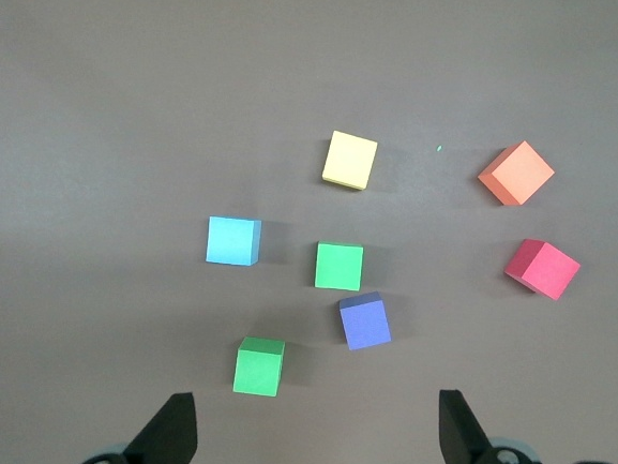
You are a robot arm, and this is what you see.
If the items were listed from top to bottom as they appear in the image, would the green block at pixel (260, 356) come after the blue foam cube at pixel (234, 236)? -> yes
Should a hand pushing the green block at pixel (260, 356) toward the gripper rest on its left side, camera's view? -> yes
